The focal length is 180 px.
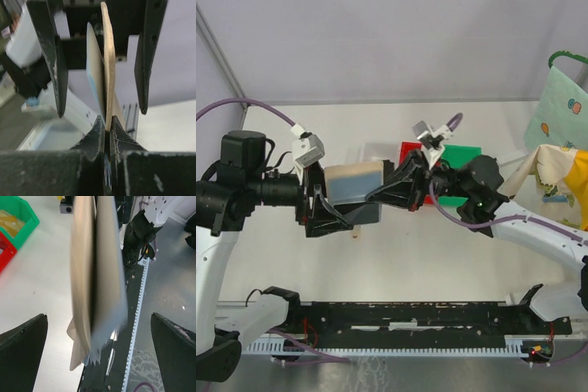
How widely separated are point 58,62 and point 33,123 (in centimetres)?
283.9

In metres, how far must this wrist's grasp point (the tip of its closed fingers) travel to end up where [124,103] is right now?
0.673

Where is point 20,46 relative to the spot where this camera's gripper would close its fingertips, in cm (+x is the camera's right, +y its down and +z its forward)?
(-17.2, -12.6, 23.4)

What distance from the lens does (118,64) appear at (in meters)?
0.703

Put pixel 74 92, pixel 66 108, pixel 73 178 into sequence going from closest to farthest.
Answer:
pixel 73 178 → pixel 66 108 → pixel 74 92

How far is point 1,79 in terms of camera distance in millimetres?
569

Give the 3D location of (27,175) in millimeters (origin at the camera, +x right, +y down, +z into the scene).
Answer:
(-12, 14, 32)

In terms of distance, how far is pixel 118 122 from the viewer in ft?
0.400

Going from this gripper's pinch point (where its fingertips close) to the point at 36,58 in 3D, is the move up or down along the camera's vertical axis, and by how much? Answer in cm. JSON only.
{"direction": "up", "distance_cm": 10.9}

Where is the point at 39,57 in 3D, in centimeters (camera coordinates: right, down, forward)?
(-13.6, -9.5, 42.4)

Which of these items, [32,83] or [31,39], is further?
[32,83]

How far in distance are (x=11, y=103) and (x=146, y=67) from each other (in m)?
4.389

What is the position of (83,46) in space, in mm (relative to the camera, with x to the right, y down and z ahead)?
(-18, -63, 216)

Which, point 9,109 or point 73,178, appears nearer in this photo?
point 73,178

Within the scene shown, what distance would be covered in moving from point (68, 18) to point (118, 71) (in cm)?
53.4

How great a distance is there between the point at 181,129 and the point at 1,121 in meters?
3.500

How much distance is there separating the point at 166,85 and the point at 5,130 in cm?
296.5

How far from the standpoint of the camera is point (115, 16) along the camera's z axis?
0.187 m

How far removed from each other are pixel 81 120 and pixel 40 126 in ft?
1.952

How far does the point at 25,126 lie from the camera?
281.9 centimetres

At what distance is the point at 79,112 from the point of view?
46.4 cm

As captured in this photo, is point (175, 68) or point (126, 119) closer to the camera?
point (175, 68)

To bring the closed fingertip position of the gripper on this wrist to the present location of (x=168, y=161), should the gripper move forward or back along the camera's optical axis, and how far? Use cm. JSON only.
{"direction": "back", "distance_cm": 11.7}

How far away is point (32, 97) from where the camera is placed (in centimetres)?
45.6

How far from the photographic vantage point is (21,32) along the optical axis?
361 mm

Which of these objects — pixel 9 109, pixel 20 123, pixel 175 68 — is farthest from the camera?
pixel 9 109

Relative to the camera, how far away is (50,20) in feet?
0.566
